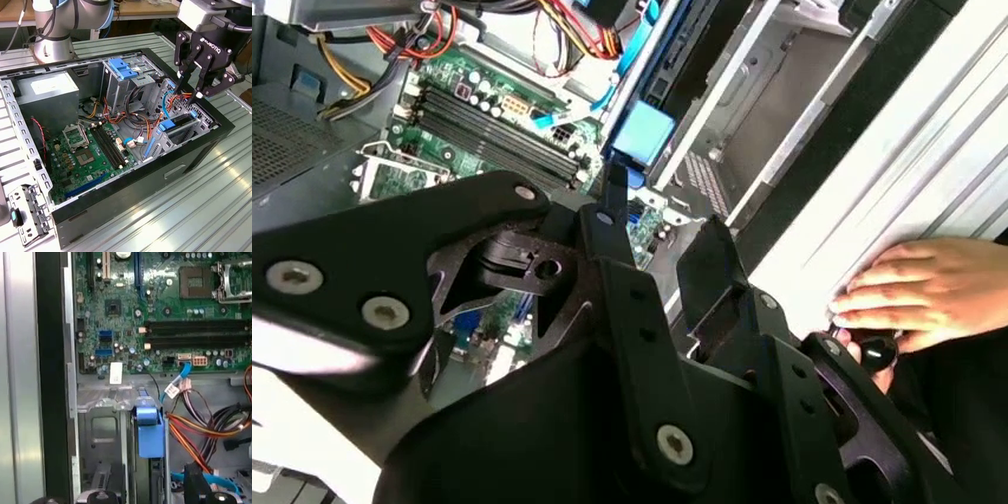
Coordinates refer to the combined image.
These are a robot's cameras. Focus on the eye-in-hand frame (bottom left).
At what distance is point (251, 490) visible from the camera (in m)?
0.367

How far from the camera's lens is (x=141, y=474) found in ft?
0.835

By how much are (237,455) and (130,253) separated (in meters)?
0.314

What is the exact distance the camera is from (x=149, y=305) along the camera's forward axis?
0.378 meters

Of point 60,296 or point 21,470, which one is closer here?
point 60,296

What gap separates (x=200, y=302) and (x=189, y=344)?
0.058 m

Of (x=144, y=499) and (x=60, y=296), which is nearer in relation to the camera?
(x=60, y=296)

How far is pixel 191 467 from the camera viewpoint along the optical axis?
14.3cm

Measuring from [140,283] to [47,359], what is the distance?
19.5 centimetres

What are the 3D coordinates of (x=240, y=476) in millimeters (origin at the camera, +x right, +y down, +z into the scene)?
(159, 136, 401)

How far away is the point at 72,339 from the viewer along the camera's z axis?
234 mm

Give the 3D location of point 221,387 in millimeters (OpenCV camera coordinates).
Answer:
(133, 13, 399)

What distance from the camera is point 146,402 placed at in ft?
0.864

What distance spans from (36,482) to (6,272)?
293mm

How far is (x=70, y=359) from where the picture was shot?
0.770 feet

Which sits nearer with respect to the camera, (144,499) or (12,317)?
(144,499)

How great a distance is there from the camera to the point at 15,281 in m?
0.394
